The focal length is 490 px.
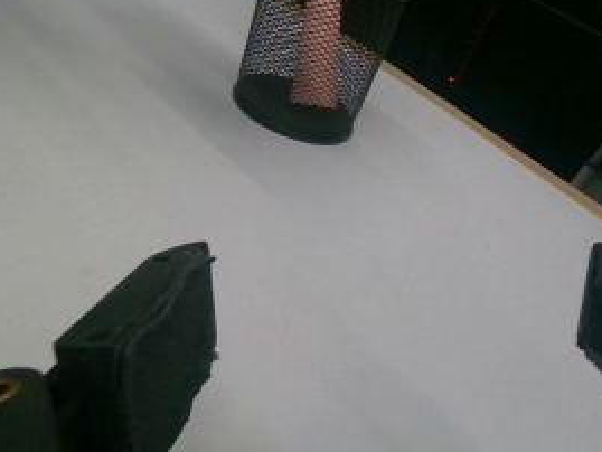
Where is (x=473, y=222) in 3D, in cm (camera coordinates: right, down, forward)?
(10.7, -0.2, 29.2)

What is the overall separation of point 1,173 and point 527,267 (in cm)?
25.9

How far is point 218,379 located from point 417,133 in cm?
28.1

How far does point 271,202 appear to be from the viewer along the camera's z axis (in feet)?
0.79

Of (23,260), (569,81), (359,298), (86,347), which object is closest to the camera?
(86,347)

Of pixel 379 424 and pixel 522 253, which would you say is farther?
pixel 522 253

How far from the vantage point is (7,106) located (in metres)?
0.23

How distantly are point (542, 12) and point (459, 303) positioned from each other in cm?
102.3

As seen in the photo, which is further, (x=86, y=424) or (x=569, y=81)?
(x=569, y=81)

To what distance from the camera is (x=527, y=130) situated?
1.64m

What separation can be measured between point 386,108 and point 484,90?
1553 mm

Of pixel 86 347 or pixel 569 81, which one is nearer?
pixel 86 347

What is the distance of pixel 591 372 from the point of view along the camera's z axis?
0.696 ft

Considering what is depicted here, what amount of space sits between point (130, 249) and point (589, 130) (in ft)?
5.44

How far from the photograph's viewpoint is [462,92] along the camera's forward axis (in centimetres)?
184.8

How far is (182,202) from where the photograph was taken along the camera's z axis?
0.22 m

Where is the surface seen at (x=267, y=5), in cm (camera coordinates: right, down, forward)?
(-1.8, -12.1, 27.4)

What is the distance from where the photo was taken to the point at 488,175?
0.36m

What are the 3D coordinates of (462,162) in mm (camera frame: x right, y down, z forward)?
(124, -49, 363)

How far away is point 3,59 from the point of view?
0.27 m

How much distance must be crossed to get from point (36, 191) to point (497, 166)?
0.32 metres

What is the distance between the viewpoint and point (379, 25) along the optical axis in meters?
0.27

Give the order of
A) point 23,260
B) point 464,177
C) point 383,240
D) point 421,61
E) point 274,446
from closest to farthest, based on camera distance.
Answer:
point 274,446 → point 23,260 → point 383,240 → point 464,177 → point 421,61
